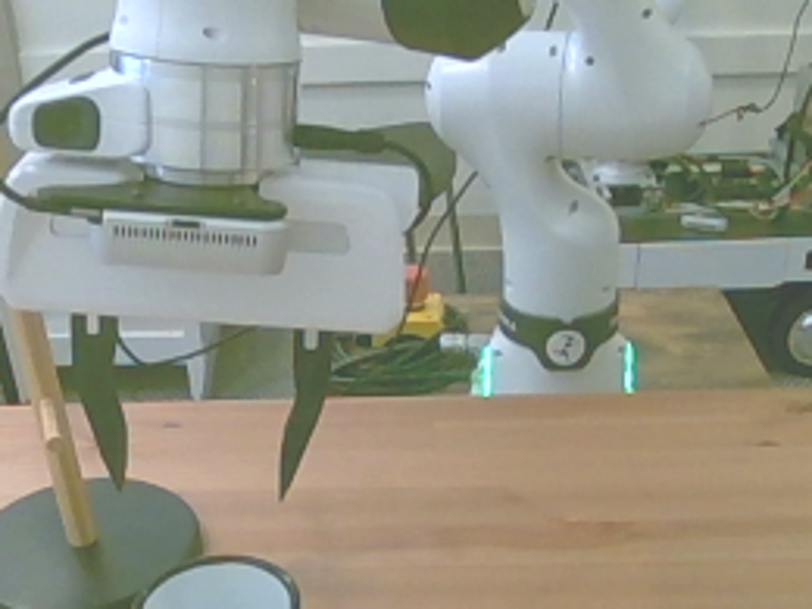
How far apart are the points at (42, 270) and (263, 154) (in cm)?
12.5
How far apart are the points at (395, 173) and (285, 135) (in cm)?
5.7
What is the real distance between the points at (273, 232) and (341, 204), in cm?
3.6
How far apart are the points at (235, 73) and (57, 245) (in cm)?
12.4
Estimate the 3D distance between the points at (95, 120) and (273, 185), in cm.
8.5
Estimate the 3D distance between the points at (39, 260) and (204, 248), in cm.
8.0
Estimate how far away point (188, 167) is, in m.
0.535
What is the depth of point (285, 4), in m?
0.530
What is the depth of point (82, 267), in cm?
58.1
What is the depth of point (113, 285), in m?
0.585
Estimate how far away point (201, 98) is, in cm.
52.2
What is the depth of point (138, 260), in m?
0.580
